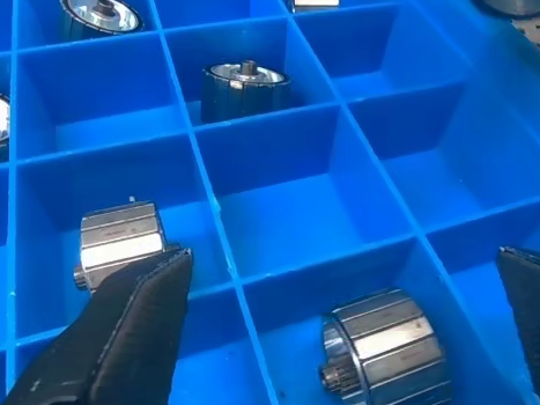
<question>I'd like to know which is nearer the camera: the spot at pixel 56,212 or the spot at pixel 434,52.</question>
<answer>the spot at pixel 56,212</answer>
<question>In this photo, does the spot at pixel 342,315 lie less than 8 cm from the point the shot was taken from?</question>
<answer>no</answer>
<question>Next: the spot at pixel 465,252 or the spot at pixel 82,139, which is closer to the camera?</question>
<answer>the spot at pixel 465,252</answer>
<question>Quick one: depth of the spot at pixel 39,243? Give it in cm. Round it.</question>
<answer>approx. 14 cm</answer>
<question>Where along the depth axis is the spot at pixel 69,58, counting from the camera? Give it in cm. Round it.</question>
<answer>approx. 17 cm</answer>
